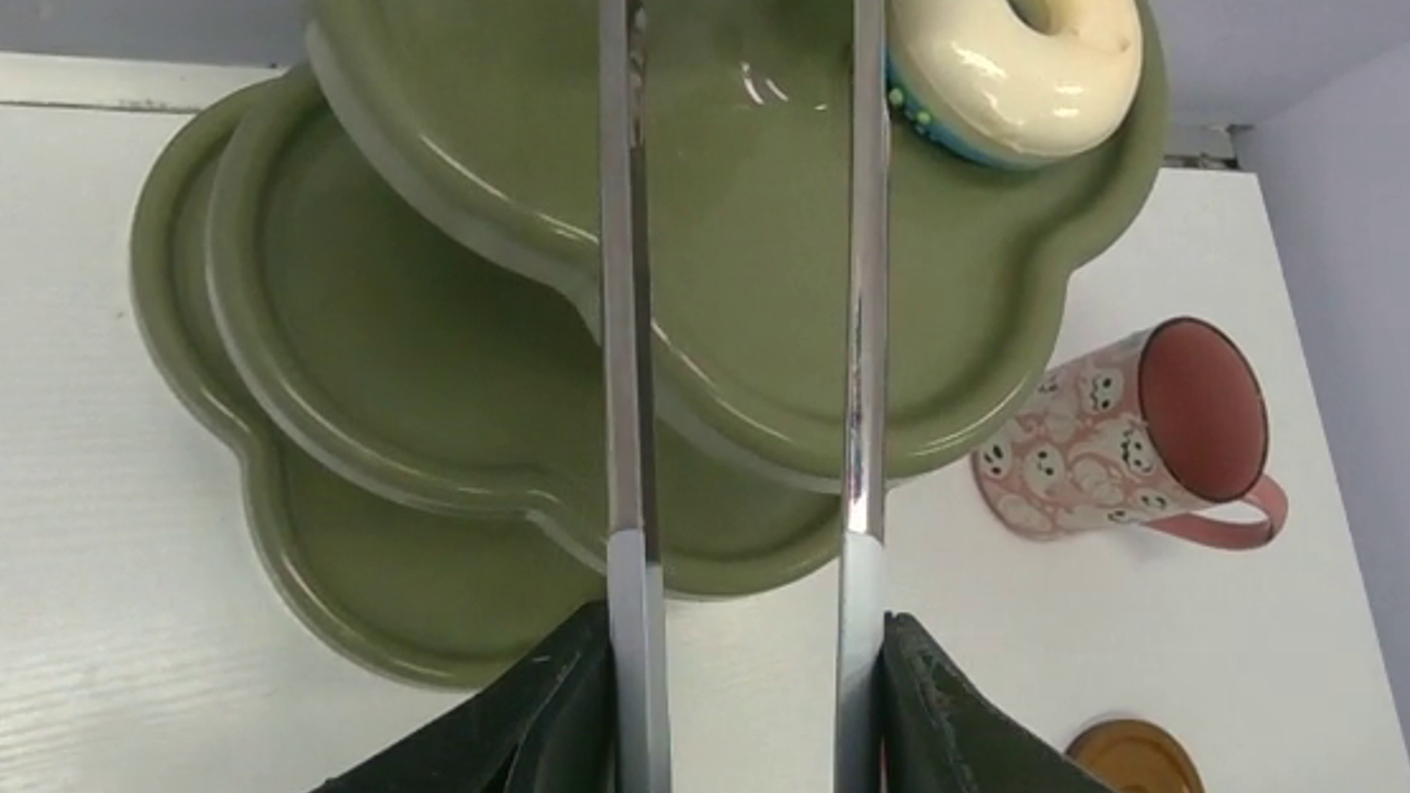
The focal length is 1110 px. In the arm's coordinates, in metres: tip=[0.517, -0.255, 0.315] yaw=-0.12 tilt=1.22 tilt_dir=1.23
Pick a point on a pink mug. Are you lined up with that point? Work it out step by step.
Pink mug: at (1126, 446)
Where the gripper would land if lowered vertically: (365, 732)
Error right in the picture ~ 0.286 m
Error up in the picture ~ 0.128 m
Picture right, in the arm's axes = (cos(yaw), sin(yaw)) = (cos(-0.12), sin(-0.12)) = (0.993, -0.120)
Picture up, in the arm's axes = (-sin(yaw), cos(yaw)) = (0.120, 0.993)
Move = error right * picture right + error up * picture up = 0.286 * (0.993, -0.120) + 0.128 * (0.120, 0.993) = (0.299, 0.093) m
Target = tip + move = (0.517, -0.255) + (0.299, 0.093) = (0.816, -0.162) m
Length of the move = sqrt(0.299**2 + 0.093**2) = 0.313 m
Lined up (within 0.02 m)? 0.313 >= 0.02, so no
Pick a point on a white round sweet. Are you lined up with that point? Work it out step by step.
White round sweet: at (1014, 52)
Where the gripper would land if lowered vertically: (365, 732)
Error right in the picture ~ 0.074 m
Error up in the picture ~ 0.136 m
Picture right, in the arm's axes = (cos(yaw), sin(yaw)) = (cos(-0.12), sin(-0.12)) = (0.993, -0.120)
Picture up, in the arm's axes = (-sin(yaw), cos(yaw)) = (0.120, 0.993)
Move = error right * picture right + error up * picture up = 0.074 * (0.993, -0.120) + 0.136 * (0.120, 0.993) = (0.090, 0.126) m
Target = tip + move = (0.517, -0.255) + (0.090, 0.126) = (0.607, -0.129) m
Length of the move = sqrt(0.090**2 + 0.126**2) = 0.155 m
Lined up (within 0.02 m)? 0.155 >= 0.02, so no
